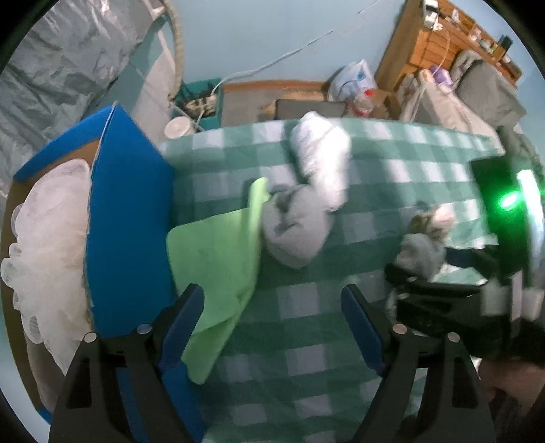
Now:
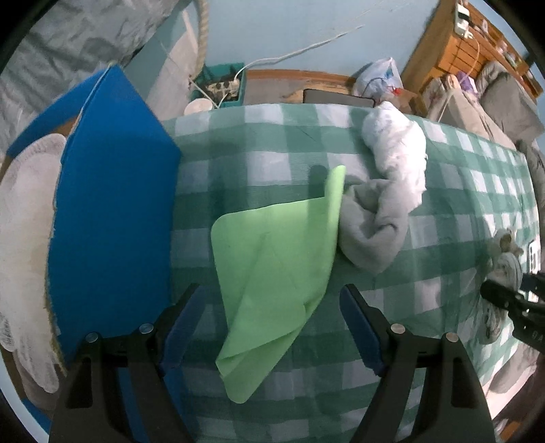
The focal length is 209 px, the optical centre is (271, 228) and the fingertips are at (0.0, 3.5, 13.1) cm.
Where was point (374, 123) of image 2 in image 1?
[298, 134]
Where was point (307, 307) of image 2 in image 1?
[240, 298]
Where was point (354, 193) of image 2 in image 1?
[277, 200]
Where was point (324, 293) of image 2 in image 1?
[254, 286]
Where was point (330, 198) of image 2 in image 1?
[250, 207]
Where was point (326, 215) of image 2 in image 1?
[248, 221]
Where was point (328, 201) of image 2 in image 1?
[249, 210]
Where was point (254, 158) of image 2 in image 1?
[199, 179]
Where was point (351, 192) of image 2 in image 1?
[273, 199]
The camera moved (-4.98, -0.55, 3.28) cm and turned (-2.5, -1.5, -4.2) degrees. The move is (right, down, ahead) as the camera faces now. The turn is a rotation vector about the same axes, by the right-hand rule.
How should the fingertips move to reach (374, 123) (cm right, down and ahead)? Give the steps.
Same point in image 1: (298, 134)
Lens distortion: too large to triangulate
Depth ≈ 14.1 cm
Right of the camera ≈ 8.6 cm
Down from the camera ≈ -8.6 cm
From the fingertips = (right, down, depth) − fingertips = (8.6, -8.6, 14.1) − (0.0, 3.5, 13.1) = (8.6, -12.1, 1.0) cm
Is that point where the fingertips would close? no
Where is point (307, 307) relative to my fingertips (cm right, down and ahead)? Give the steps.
Same point in image 1: (240, 298)
Lens distortion: small
Corrected for the turn = (240, 298) rotated by (2.5, 1.5, 4.2) degrees = (241, 286)
Disparity in x = 241 − 307 = -66 px
Pixels from centre = 241 − 271 = -30 px
Depth = (focal length × move right − pixels from centre × move ahead) / disparity = (209 × (-4.98) − (-30) × 3.28) / (-66) = (-1040.82 − (-98.4)) / (-66) = -942.42 / (-66) = 14.3 cm
Right of the camera ≈ 2.7 cm
Down from the camera ≈ 5.7 cm
From the fingertips = (right, down, depth) − fingertips = (2.7, 5.7, 14.3) − (0.0, 3.5, 13.1) = (2.7, 2.2, 1.2) cm
Is that point where the fingertips would close? no
